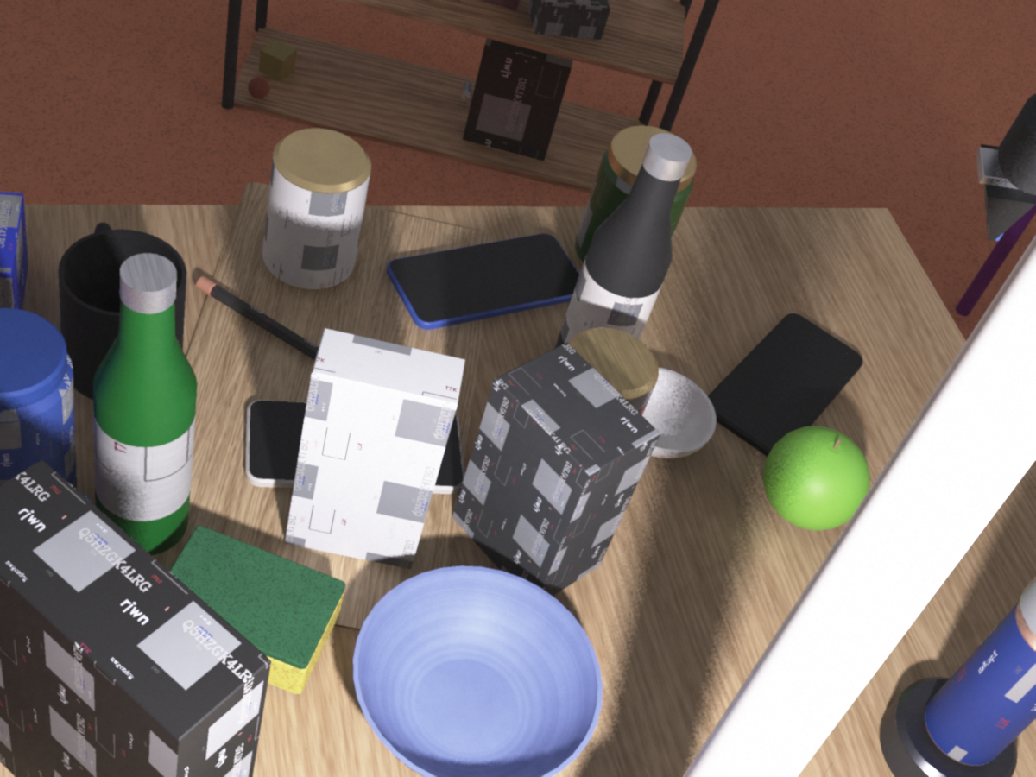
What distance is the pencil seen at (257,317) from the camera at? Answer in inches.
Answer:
about 41.0 inches
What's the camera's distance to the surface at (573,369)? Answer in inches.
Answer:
about 34.6 inches
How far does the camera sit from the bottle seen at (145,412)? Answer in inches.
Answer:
about 31.0 inches
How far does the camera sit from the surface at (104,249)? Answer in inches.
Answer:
about 37.9 inches
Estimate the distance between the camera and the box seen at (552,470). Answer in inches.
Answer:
about 33.4 inches
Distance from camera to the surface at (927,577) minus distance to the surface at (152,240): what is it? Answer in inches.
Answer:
about -17.2 inches
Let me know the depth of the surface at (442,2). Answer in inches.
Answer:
about 91.9 inches
